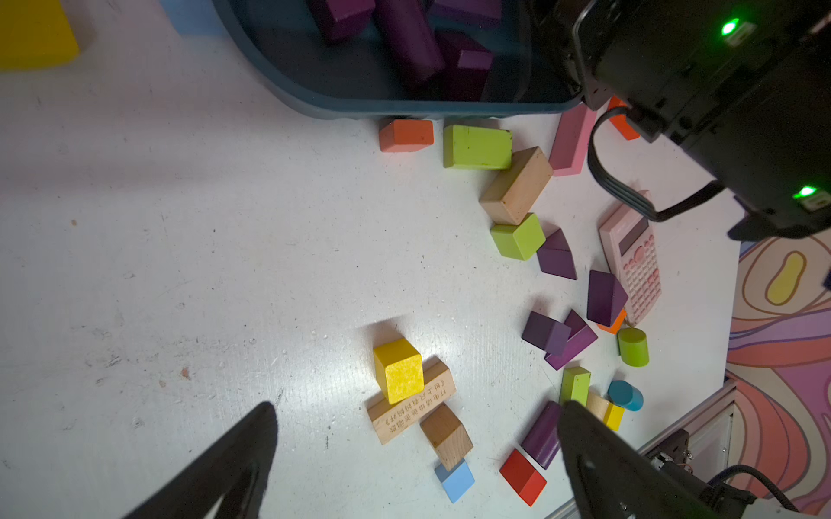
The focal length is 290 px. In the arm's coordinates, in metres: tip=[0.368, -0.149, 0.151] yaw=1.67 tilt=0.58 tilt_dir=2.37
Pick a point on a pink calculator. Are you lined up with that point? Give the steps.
Pink calculator: at (635, 260)
Where the gripper would land: (335, 309)
Error right in the image ≈ 0.349 m
Error up in the image ≈ 0.015 m
Image right, in the arm's axes = (cos(yaw), sin(yaw)) = (cos(1.67), sin(1.67)) = (-0.099, 0.995)
Image up, in the arm's axes = (-sin(yaw), cos(yaw)) = (-0.995, -0.099)
Move = error right × image right + error up × image up = 0.349 × (-0.099, 0.995) + 0.015 × (-0.995, -0.099) = (-0.049, 0.346) m
New position = tip + move = (0.368, -0.149) + (-0.049, 0.346) = (0.319, 0.197) m
Length of the move = √((-0.049)² + 0.346²) = 0.349 m
Lined up (within 0.02 m)? 0.349 ≥ 0.02, so no
